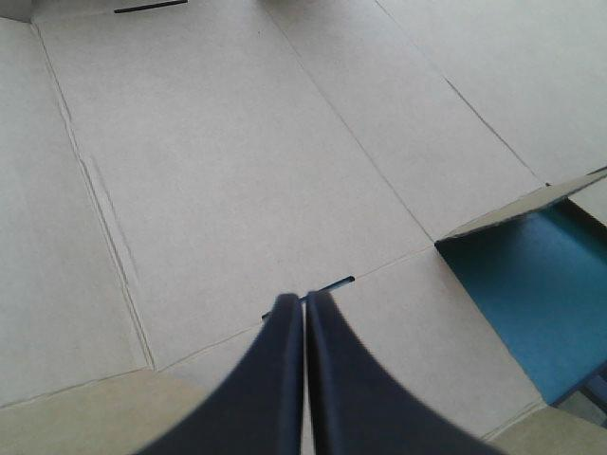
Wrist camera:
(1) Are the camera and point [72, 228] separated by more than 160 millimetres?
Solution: Yes.
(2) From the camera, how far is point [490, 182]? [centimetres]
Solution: The camera is 35.1 centimetres from point [490, 182].
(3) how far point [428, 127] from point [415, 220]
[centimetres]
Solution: Roughly 9.1 centimetres.
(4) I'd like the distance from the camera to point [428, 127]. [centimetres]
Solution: That's 37.1 centimetres.
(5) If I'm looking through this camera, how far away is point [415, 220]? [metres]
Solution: Maybe 0.320 metres.
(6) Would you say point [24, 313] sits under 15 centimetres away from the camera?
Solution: No.
